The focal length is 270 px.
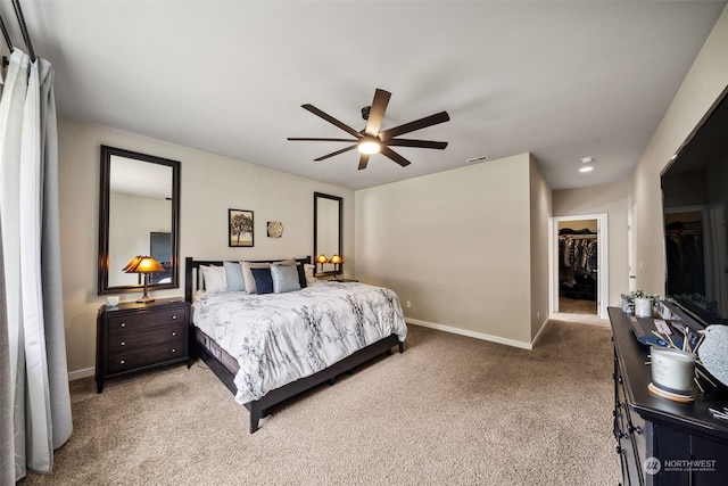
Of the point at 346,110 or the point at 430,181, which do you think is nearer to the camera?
the point at 346,110

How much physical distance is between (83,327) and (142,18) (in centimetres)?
306

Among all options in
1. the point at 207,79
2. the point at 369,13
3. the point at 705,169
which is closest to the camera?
the point at 705,169

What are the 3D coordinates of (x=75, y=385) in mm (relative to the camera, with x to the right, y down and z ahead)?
(-2857, 1409, 2703)

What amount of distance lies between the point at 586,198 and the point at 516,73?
484cm

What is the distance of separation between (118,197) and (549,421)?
188 inches

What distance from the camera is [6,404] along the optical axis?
1.26 m

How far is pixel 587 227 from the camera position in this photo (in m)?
6.82

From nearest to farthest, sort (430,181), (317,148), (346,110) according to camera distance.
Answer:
(346,110)
(317,148)
(430,181)

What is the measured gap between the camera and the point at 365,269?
5836 mm

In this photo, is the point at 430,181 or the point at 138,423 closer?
the point at 138,423

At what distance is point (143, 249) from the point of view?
3230mm

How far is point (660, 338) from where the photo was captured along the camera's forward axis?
1314 millimetres

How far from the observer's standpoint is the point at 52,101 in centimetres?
188

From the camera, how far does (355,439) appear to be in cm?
196

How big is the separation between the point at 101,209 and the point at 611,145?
19.7 feet

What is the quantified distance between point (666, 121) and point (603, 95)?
870 mm

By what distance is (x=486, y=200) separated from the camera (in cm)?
416

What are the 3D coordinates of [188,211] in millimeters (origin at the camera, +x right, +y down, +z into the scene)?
(-2325, -421, 3609)

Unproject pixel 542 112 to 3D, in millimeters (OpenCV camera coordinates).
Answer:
(1722, -1265, 2639)

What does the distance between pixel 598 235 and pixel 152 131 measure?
24.6 feet

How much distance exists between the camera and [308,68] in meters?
2.05

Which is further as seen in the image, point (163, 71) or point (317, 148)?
point (317, 148)
